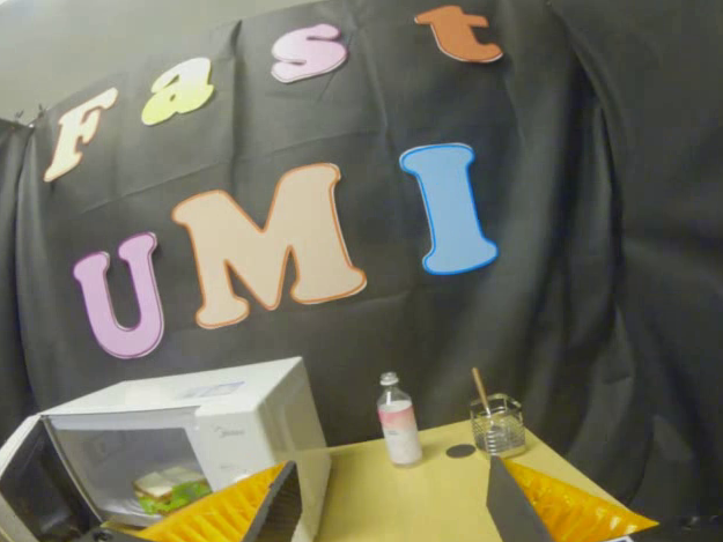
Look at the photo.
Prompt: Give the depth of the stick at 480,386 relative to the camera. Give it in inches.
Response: 25.4 in

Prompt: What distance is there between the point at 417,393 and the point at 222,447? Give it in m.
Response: 0.478 m

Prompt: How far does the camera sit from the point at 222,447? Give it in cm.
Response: 36.0 cm

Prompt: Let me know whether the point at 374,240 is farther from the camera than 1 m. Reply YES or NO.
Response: NO

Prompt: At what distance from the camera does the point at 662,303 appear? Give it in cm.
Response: 61.5 cm

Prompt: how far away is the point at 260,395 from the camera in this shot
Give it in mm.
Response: 408 mm

